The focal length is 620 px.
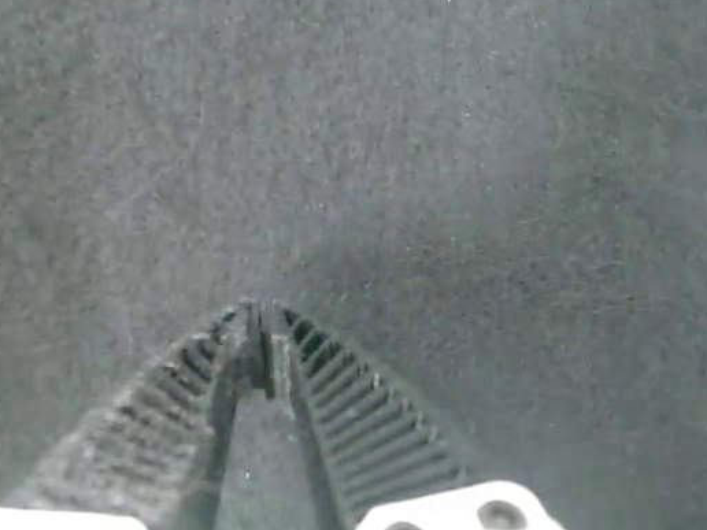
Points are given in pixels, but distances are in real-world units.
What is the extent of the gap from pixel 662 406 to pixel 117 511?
13.1 centimetres

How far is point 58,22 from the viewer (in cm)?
13.7

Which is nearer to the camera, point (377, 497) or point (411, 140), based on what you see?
point (377, 497)

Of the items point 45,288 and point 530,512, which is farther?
point 45,288

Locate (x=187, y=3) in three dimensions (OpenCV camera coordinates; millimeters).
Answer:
(-39, -61, 140)

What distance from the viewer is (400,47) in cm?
14.7

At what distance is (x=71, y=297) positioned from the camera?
139 millimetres

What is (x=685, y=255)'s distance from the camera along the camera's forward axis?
0.16 m

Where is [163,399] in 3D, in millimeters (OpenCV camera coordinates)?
(-30, 21, 97)

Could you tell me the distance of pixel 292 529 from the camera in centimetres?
14.6

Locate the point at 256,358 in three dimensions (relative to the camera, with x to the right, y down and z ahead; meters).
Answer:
(-0.019, 0.018, 0.122)

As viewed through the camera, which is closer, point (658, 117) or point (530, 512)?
point (530, 512)

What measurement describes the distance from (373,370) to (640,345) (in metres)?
0.08

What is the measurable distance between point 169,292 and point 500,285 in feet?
0.26

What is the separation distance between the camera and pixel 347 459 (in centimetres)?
8.9

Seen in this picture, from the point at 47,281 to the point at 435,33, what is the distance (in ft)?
0.35

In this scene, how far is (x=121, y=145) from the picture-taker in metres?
0.14

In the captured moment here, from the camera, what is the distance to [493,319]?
152 millimetres

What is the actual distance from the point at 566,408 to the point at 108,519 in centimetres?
11.4

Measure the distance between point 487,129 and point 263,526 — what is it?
10.7 cm

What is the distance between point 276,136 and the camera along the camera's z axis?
0.14m
